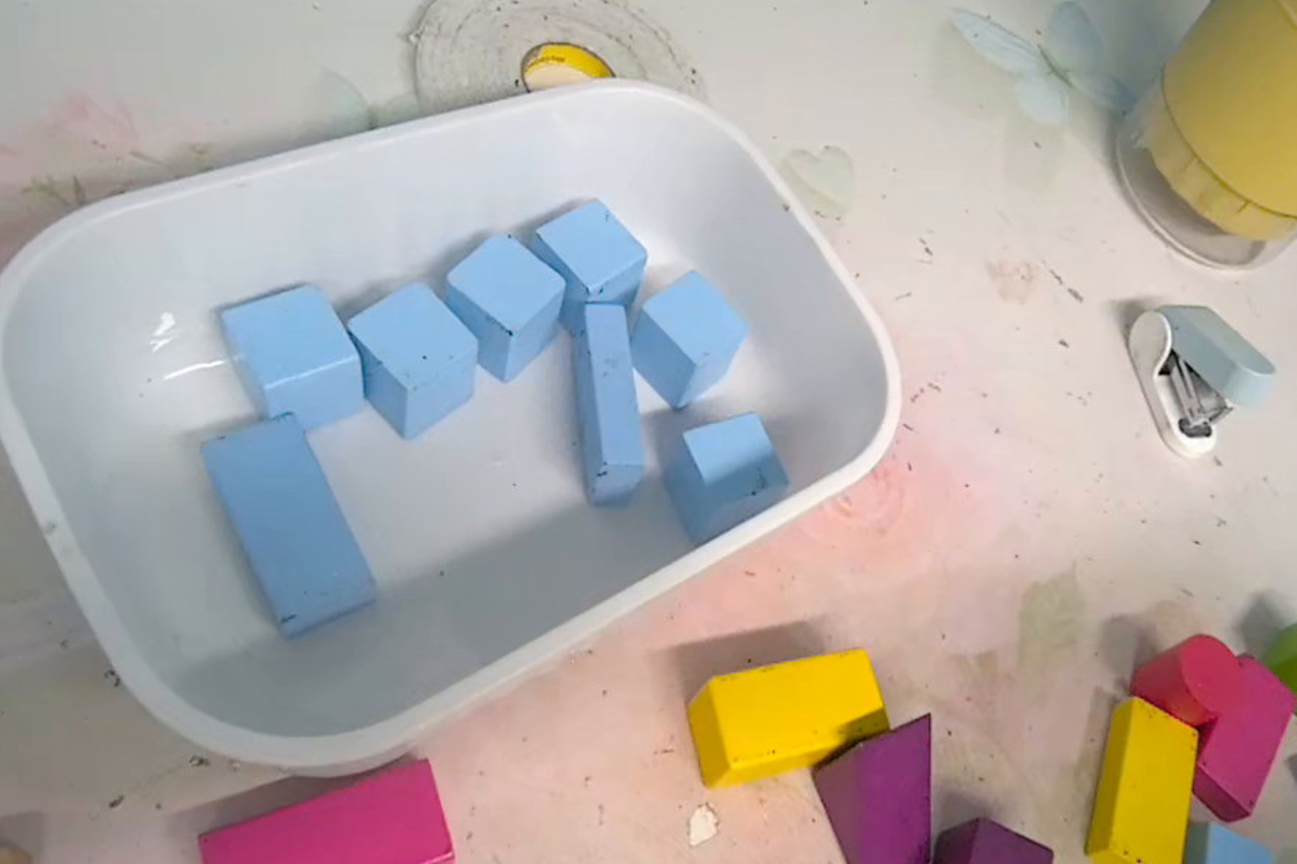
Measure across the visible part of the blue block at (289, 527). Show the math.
Physical size ≈ 6.3 cm
Edges: (242, 428), (333, 617)
Size in pixels = √((333 - 242)² + (617 - 428)²) = 210 px
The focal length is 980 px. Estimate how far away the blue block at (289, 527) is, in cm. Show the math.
Distance from the camera = focal length × physical size / size in pixels = 980 × 6.3 / 210 = 29.4 cm
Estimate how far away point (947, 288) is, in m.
0.454
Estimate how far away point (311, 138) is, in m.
0.375
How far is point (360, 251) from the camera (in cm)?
32.7
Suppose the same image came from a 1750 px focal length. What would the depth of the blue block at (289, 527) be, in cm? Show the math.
Distance from the camera = focal length × physical size / size in pixels = 1750 × 6.3 / 210 = 52.5 cm
